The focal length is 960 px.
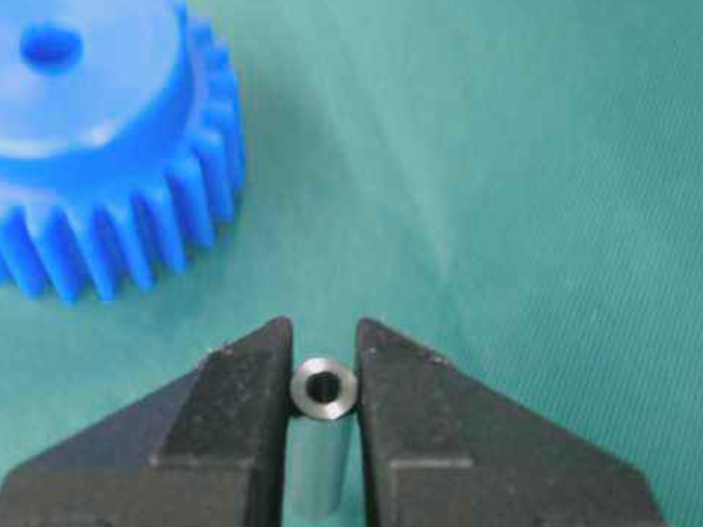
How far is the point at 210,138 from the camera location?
0.22 metres

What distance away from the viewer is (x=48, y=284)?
23.5 centimetres

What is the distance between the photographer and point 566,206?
249mm

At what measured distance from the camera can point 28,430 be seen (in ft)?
0.70

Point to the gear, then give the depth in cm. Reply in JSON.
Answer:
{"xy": [67, 129], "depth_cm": 20.4}

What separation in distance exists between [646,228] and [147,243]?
124mm

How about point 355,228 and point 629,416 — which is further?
point 355,228

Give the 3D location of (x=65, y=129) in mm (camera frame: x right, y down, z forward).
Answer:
(-61, -28, 204)

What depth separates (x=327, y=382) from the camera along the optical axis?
0.509 ft

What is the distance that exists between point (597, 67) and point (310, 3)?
85 mm

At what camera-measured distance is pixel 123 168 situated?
0.693 ft

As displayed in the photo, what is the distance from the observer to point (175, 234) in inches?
8.92

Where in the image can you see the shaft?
(326, 441)

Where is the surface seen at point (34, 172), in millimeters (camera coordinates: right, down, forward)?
(-68, -19, 205)

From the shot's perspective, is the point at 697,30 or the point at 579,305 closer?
the point at 579,305

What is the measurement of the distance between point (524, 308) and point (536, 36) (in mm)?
91

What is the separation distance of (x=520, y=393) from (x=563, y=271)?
0.04 m

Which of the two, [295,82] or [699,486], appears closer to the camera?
[699,486]

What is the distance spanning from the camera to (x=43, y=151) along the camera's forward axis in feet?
0.66
